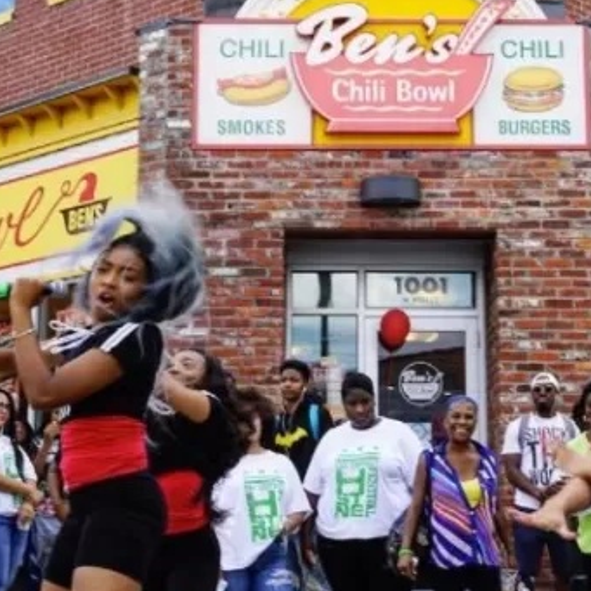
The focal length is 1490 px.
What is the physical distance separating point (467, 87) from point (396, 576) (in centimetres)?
505

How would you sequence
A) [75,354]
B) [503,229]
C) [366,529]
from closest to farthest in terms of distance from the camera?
[75,354] → [366,529] → [503,229]

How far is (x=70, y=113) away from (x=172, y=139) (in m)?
2.01

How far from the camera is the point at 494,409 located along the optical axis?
37.6 ft

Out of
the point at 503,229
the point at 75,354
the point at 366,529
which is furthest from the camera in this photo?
the point at 503,229

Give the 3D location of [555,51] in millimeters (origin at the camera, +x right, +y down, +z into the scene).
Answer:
(2073, -1951, 11814)

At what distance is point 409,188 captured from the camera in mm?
11539

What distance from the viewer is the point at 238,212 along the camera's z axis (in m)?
11.7

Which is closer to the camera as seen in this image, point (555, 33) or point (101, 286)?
point (101, 286)

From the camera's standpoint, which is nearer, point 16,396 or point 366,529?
point 366,529

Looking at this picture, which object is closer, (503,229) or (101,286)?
(101,286)

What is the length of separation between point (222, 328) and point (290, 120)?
171cm

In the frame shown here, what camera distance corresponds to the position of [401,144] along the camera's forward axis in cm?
1171

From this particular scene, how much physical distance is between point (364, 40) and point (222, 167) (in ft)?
4.91

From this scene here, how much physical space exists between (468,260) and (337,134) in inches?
58.6

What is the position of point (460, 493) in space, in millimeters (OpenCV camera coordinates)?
(841, 1010, 7594)

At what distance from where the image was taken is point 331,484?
8.06 meters

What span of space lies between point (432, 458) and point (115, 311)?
3629 mm

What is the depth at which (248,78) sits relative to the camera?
11.8 metres

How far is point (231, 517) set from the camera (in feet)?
24.8

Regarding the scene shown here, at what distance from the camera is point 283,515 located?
7.60 m

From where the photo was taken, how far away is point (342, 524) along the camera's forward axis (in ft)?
26.1

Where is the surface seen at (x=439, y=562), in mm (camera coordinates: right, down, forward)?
(728, 1352, 7530)
